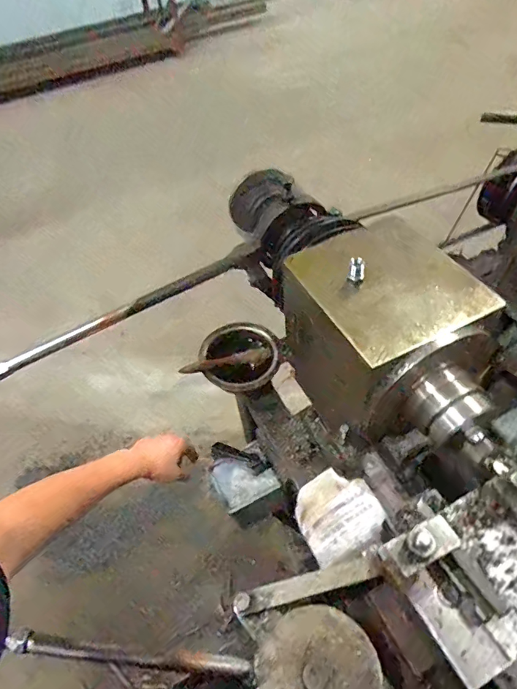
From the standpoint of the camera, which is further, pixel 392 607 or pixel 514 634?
pixel 392 607

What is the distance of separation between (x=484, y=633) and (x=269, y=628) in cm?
17.4

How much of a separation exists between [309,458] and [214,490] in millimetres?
158

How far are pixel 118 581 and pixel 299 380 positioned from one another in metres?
0.391

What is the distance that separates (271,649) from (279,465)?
33.5 cm

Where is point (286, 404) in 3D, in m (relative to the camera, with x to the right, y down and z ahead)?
(0.046, 0.096, 0.710)

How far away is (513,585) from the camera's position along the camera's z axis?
0.365m

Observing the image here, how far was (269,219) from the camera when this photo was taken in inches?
24.40

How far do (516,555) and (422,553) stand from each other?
0.360ft

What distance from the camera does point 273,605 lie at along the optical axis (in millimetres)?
389

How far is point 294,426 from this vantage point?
27.76 inches

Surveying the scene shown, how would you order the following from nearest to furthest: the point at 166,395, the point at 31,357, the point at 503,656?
1. the point at 503,656
2. the point at 31,357
3. the point at 166,395

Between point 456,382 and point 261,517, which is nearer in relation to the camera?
point 456,382

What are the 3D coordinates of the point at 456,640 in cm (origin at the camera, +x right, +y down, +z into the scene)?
(15.4, 23.0, 34.4)

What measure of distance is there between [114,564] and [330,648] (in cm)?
37.8

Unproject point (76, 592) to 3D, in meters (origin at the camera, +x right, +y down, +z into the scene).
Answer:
(-0.249, 0.339, 0.605)

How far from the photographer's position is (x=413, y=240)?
1.749ft

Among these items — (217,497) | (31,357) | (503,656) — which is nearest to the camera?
(503,656)

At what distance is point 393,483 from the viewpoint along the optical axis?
0.498 meters

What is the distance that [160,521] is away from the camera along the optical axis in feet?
2.173

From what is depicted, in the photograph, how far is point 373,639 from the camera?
0.390m

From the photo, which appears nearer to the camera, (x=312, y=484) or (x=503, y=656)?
(x=503, y=656)

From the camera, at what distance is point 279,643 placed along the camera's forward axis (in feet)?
1.231
